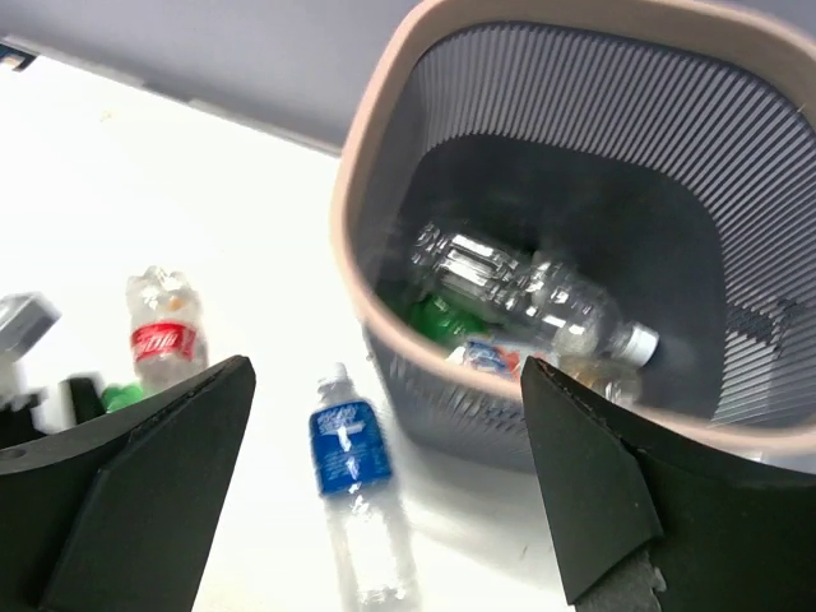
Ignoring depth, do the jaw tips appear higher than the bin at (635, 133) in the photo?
no

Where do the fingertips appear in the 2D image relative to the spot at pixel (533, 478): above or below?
above

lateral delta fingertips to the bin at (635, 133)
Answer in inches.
6.4 to the right

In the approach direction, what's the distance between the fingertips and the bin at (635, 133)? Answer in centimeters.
23.3

